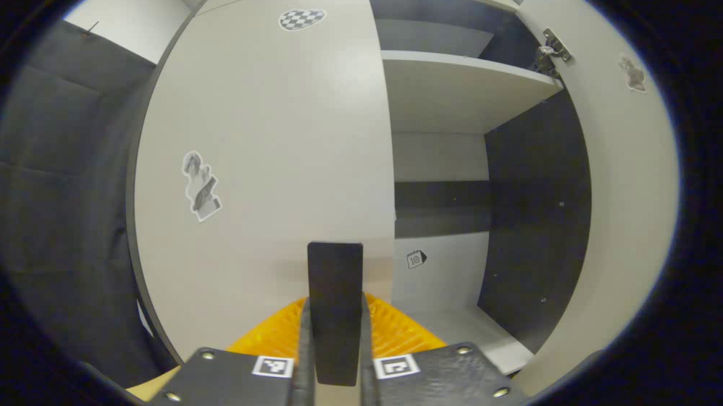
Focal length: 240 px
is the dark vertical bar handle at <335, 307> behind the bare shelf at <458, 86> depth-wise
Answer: no
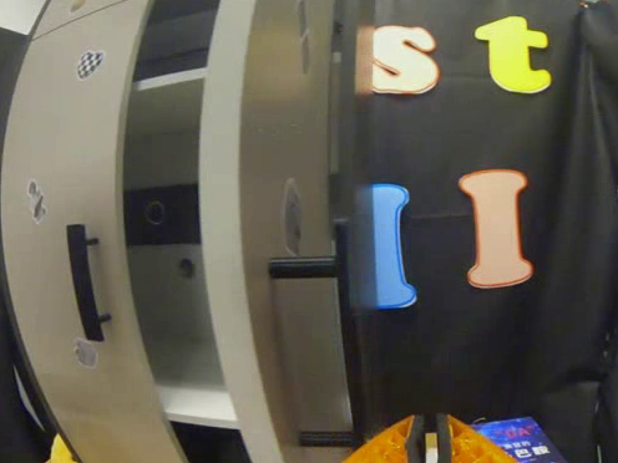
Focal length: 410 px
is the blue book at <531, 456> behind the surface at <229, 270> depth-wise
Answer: yes
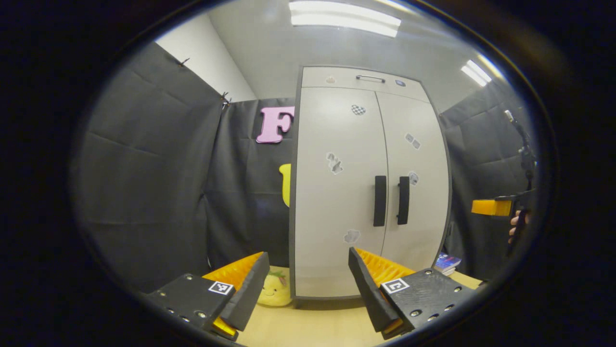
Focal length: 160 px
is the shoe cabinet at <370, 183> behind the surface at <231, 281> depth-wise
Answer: yes
